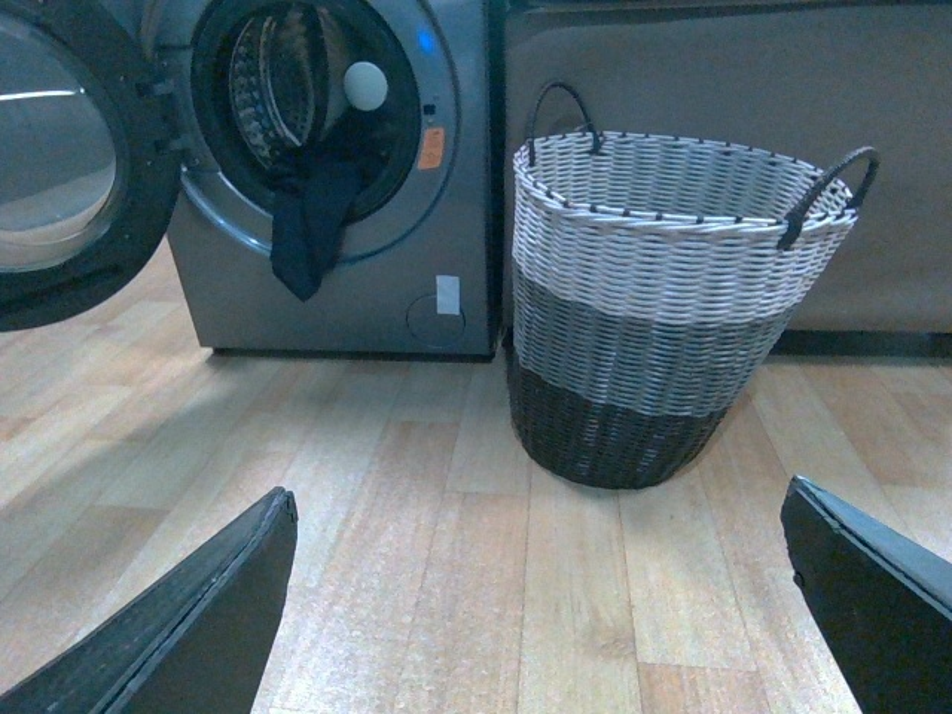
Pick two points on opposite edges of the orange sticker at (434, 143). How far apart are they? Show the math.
Physical size ≈ 6.4 cm
Endpoints: (429, 169), (437, 128)
Size in pixels = √((437 - 429)² + (169 - 128)²) = 42 px
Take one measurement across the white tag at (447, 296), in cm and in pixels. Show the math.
Physical size ≈ 7.4 cm
Endpoints: (447, 275), (447, 314)
Size in pixels = 314 - 275 = 39 px
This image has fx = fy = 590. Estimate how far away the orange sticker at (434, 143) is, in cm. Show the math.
Depth = focal length · physical size / size in pixels = 590 · 6.4 / 42 = 89.9 cm
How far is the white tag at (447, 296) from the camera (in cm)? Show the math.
Depth = focal length · physical size / size in pixels = 590 · 7.4 / 39 = 111.9 cm
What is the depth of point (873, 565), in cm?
7.9
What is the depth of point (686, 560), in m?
0.775
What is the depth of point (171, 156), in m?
0.957
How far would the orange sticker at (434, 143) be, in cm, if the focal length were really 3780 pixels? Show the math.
Depth = focal length · physical size / size in pixels = 3780 · 6.4 / 42 = 576.0 cm
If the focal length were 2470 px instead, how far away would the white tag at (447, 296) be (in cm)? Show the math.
Depth = focal length · physical size / size in pixels = 2470 · 7.4 / 39 = 468.7 cm
